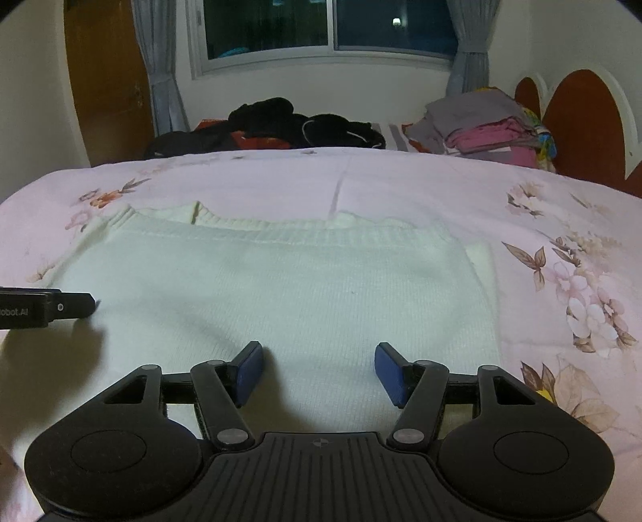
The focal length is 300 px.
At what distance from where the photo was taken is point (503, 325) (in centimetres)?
18.5

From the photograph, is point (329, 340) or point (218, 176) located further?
point (218, 176)

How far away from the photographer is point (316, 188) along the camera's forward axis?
0.32 meters

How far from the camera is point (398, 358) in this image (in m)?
0.11

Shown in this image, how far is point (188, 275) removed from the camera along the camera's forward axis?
0.22 meters

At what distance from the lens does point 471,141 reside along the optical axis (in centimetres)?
102.0

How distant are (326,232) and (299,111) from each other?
5.623ft

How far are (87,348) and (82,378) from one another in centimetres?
2.5

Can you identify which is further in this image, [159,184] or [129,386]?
[159,184]

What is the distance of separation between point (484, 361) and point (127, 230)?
0.34 m

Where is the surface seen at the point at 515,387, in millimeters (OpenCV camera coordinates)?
(58, 32, 71)

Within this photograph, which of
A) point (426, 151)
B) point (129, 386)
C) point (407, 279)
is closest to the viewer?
point (129, 386)

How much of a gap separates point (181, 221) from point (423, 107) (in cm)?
177.1

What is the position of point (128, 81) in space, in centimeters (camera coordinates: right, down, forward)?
(-137.4, -141.1, 146.5)

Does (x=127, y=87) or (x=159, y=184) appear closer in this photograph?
(x=159, y=184)

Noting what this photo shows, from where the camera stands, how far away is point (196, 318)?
18.1cm

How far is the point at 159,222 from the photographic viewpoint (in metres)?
0.28

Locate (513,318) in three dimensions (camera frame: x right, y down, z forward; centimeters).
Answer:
(14.5, 3.0, 18.9)

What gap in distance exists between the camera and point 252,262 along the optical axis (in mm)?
225

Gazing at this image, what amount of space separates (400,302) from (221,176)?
0.951 feet

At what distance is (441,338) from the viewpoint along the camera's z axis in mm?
166

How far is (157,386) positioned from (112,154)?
2.61m

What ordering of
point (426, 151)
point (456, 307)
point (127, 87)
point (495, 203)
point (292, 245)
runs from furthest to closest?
point (127, 87) > point (426, 151) > point (495, 203) > point (292, 245) > point (456, 307)
